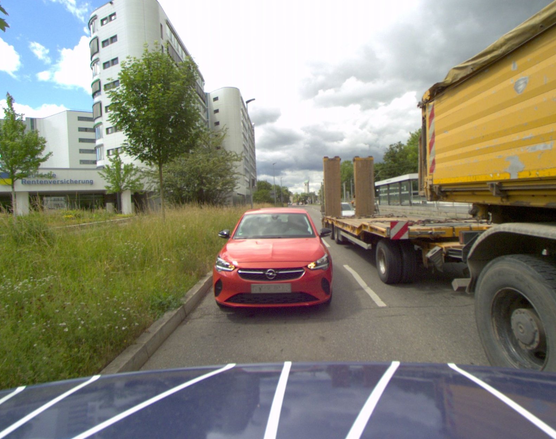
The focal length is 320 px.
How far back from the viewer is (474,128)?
2.48m

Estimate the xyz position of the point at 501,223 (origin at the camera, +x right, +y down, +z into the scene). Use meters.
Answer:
(1.73, 0.03, 2.41)

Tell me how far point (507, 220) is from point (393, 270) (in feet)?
10.2

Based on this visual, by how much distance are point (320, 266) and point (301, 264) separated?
0.28 m

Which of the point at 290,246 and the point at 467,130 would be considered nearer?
the point at 467,130

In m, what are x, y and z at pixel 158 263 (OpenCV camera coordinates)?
(-2.29, 0.85, 6.32)

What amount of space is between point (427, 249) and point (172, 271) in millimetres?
4425

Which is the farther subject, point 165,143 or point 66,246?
point 165,143

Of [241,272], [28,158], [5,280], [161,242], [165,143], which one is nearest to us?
[241,272]

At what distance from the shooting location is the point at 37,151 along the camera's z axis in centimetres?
1647

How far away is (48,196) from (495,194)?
49439 millimetres

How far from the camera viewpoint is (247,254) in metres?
4.76

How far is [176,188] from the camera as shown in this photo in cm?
1926

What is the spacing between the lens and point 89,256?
610 centimetres

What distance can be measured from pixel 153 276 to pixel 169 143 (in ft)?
20.4

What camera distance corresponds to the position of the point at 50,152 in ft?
56.7

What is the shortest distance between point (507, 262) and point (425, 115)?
5.52 ft

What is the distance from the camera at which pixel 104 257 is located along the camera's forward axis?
591cm

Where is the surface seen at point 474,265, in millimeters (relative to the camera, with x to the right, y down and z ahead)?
(1722, 400, 2754)

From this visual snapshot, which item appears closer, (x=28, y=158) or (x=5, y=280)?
(x=5, y=280)

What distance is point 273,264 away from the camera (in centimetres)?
436

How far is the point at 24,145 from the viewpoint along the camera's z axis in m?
16.1

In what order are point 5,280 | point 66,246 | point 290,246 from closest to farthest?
point 290,246
point 5,280
point 66,246
